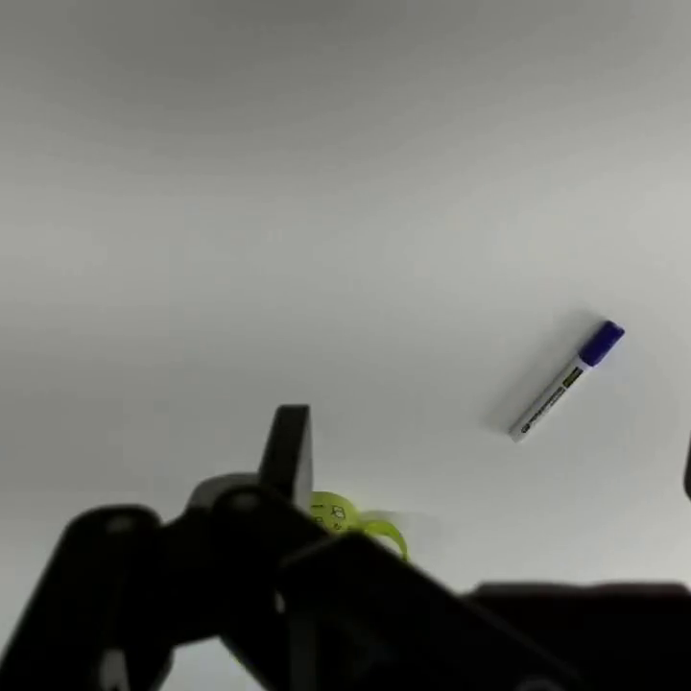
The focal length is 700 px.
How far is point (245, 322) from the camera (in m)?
0.529
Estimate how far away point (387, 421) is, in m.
0.598
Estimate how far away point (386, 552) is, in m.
0.095
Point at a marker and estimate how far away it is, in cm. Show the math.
Position in the image: (592, 351)
Endpoints: (515, 440), (617, 324)
Apparent size = √((617 − 515)² + (440 − 324)²) = 154 px
Real size ≈ 13.0 cm
Depth = focal length × real size ÷ apparent size = 700 × 13.0 ÷ 154 = 59.1 cm
